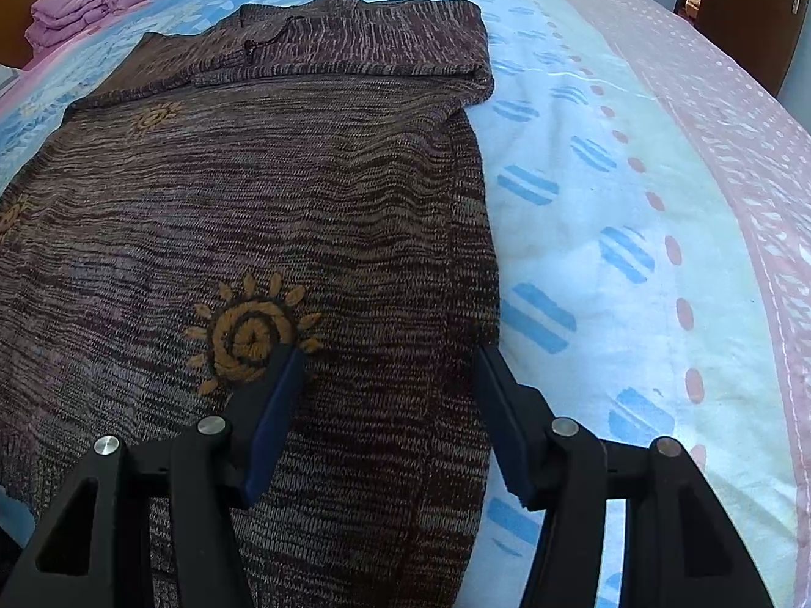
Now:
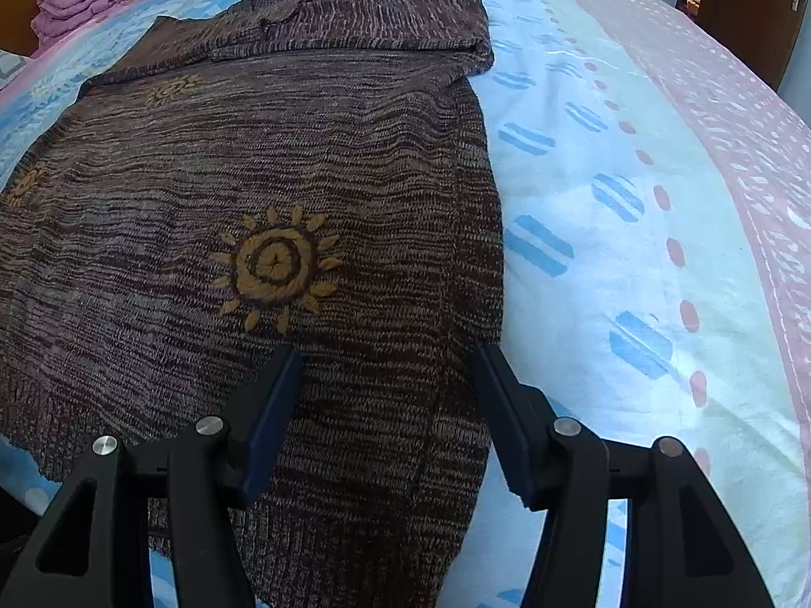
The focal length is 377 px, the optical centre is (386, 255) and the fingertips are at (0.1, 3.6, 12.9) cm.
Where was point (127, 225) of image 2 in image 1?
[103, 284]
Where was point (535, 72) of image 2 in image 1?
[537, 99]
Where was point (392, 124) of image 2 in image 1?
[380, 174]
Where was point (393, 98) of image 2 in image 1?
[383, 139]
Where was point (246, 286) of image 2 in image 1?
[224, 366]
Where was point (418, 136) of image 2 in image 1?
[408, 189]
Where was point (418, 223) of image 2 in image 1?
[406, 298]
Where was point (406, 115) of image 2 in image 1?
[395, 162]
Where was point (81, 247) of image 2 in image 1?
[60, 302]
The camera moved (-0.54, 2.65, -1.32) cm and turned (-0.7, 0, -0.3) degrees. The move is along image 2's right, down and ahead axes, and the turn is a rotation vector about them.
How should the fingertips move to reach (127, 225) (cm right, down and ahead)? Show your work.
Same point in image 1: (103, 284)
Lens distortion: too large to triangulate
Depth by eye: about 15.8 cm
Right of the camera: about -13.2 cm
Down from the camera: about -1.6 cm
From the fingertips = (right, down, depth) - fingertips = (-13.2, -1.6, 15.8) - (0.1, 3.6, 12.9) = (-13.3, -5.2, 2.9) cm
Would closing now pinch that exact spot? no
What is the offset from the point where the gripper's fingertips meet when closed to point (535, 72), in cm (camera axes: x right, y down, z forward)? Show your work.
Same point in image 1: (537, 99)
Lens distortion: too large to triangulate
Depth by eye: about 23.7 cm
Right of the camera: about 10.9 cm
Down from the camera: about -13.5 cm
From the fingertips = (right, down, depth) - fingertips = (10.9, -13.5, 23.7) - (0.1, 3.6, 12.9) = (10.8, -17.1, 10.8) cm
Would closing now pinch that exact spot? no
